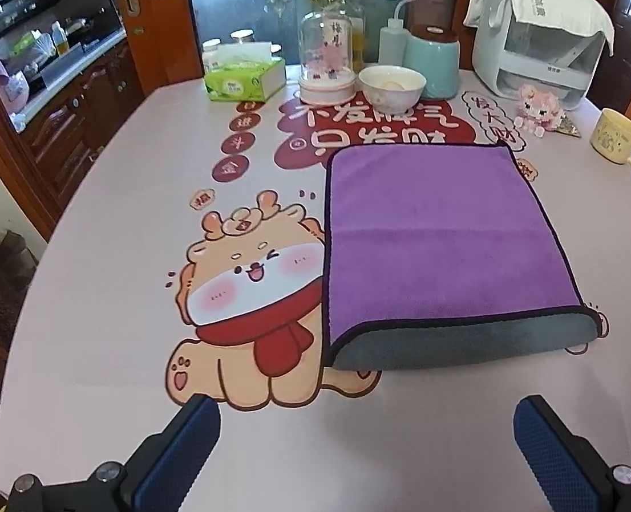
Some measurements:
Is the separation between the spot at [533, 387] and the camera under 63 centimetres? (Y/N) Y
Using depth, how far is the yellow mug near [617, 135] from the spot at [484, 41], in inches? around 13.1 inches
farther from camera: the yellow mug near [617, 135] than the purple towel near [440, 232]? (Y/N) Y
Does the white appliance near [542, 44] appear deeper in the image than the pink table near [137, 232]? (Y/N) Y
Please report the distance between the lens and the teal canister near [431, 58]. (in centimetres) around 53.3 centimetres
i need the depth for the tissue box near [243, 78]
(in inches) around 23.3 inches
